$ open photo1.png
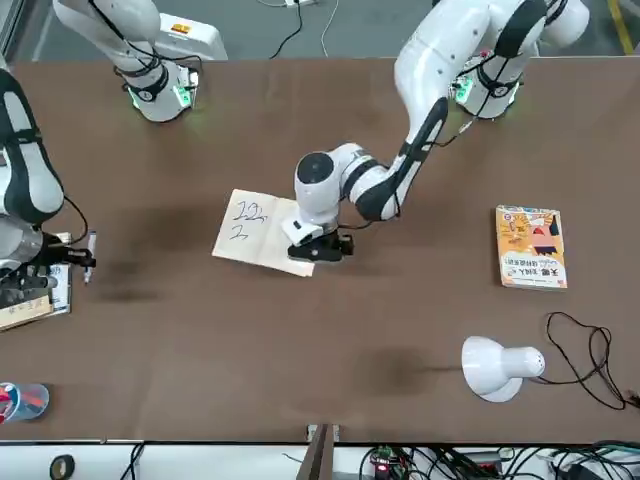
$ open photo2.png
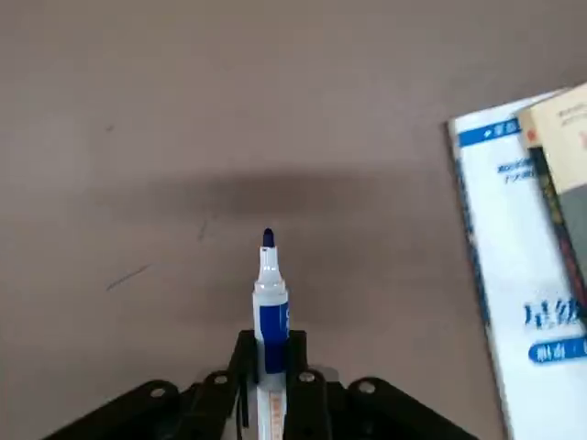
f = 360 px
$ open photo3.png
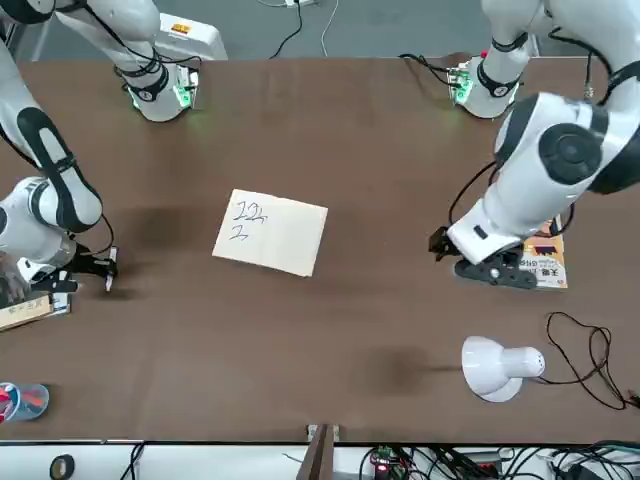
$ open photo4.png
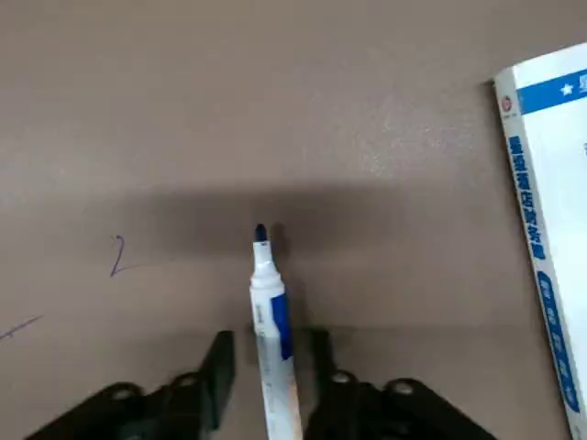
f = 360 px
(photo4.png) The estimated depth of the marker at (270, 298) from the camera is 14 cm.
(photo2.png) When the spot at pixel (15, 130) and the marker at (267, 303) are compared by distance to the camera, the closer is the marker at (267, 303).
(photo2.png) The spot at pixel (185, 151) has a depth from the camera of 25 cm.
